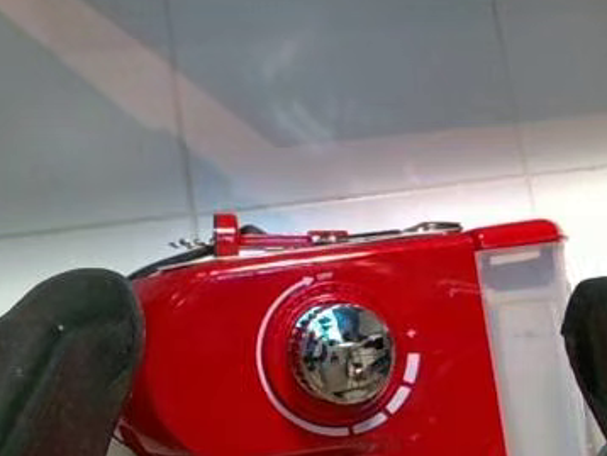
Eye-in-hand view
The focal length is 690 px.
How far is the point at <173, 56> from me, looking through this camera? About 0.586 metres.
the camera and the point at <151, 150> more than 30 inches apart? No.
